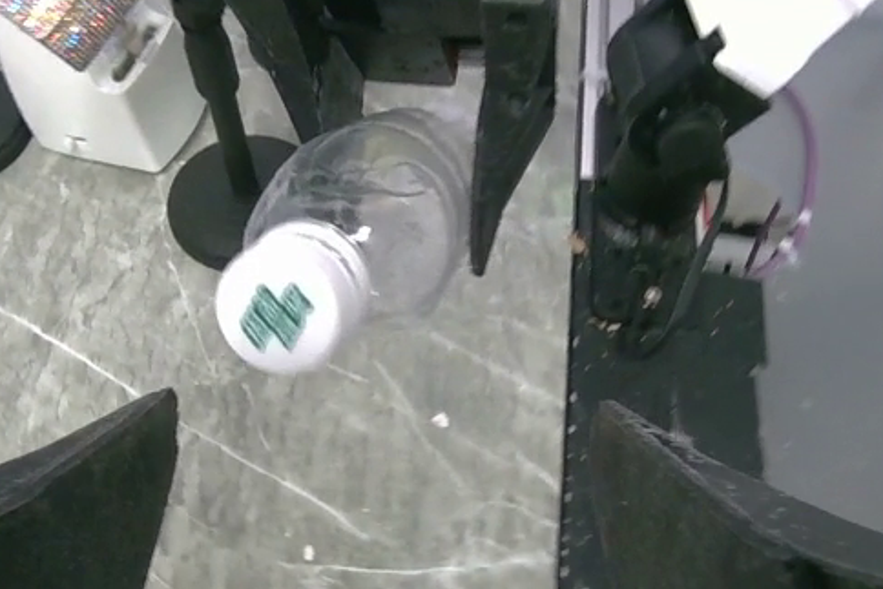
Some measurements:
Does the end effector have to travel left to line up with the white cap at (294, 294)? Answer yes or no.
yes
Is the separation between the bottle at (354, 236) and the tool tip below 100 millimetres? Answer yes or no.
yes
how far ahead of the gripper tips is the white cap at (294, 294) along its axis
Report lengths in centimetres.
2.3 centimetres
